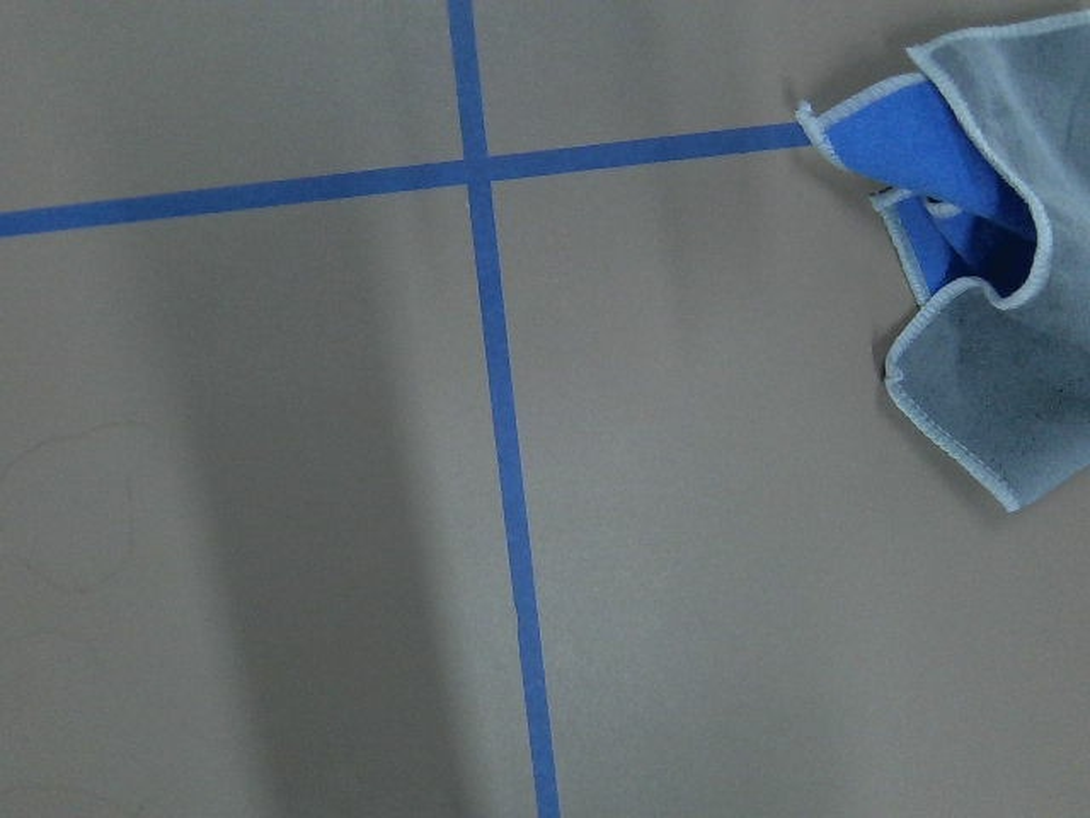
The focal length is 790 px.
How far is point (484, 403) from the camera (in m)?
0.342
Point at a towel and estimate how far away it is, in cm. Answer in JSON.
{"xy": [975, 140], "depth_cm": 27.7}
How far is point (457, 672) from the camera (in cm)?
35.7
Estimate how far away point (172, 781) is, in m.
0.365
